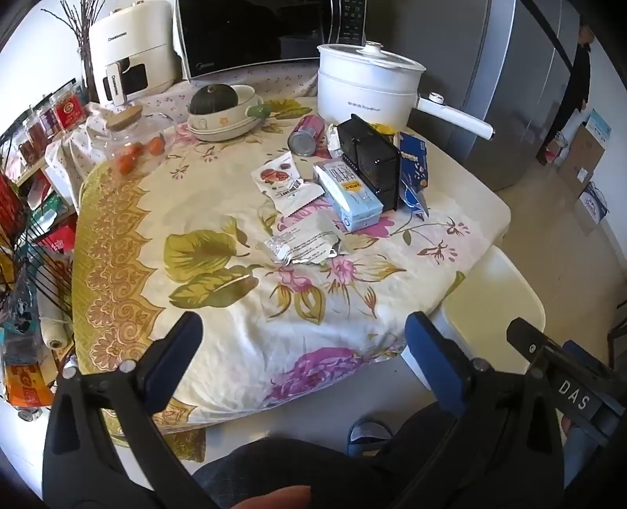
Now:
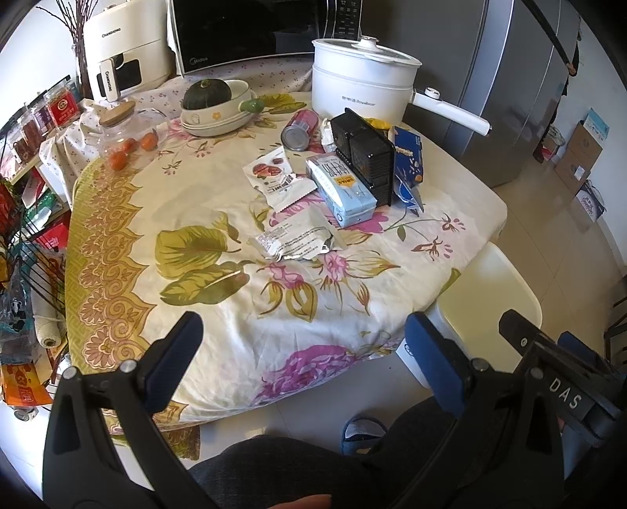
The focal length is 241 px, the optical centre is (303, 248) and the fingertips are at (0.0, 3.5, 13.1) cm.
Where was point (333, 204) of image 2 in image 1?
[341, 209]
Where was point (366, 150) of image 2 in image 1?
[372, 155]
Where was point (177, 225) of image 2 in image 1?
[186, 229]
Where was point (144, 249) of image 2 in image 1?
[153, 253]
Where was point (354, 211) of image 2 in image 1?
[361, 216]
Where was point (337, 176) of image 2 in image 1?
[344, 181]
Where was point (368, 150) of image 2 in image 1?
[374, 156]
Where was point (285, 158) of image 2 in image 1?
[293, 164]
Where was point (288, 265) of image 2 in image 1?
[296, 269]
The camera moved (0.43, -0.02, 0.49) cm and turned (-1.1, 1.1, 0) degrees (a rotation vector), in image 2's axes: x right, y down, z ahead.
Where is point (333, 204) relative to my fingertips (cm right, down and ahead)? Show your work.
Same point in image 1: (341, 209)
Lens distortion: small
Without the rotation = (341, 209) rotated by (1.1, -1.1, 0) degrees = (336, 204)
Disparity in x = 336 − 333 = 3 px, too small to triangulate
Depth by eye ≈ 29.3 cm
Right of the camera ≈ 3.7 cm
Down from the camera ≈ -5.5 cm
From the fingertips = (right, down, depth) − fingertips = (3.7, -5.5, 29.3) − (0.0, 3.5, 13.1) = (3.7, -9.0, 16.2) cm
If I closed now, would that point be between the fingertips? no
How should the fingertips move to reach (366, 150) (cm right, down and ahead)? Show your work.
Same point in image 1: (372, 155)
Lens distortion: small
Without the rotation = (372, 155) rotated by (1.1, -1.1, 0) degrees = (368, 150)
Disparity in x = 368 − 366 = 2 px, too small to triangulate
Depth by eye ≈ 25.0 cm
Right of the camera ≈ 7.1 cm
Down from the camera ≈ -11.2 cm
From the fingertips = (right, down, depth) − fingertips = (7.1, -11.2, 25.0) − (0.0, 3.5, 13.1) = (7.1, -14.7, 11.9) cm
If I closed now, would that point be between the fingertips? no
